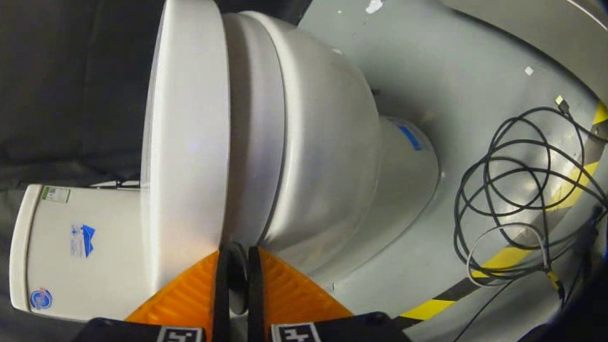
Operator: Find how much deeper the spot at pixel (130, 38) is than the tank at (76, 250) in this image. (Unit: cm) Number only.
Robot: 29
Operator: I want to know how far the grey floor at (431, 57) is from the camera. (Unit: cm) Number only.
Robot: 39
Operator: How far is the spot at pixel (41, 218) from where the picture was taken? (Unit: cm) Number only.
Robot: 33
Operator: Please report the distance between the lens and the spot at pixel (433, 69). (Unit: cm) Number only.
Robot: 39
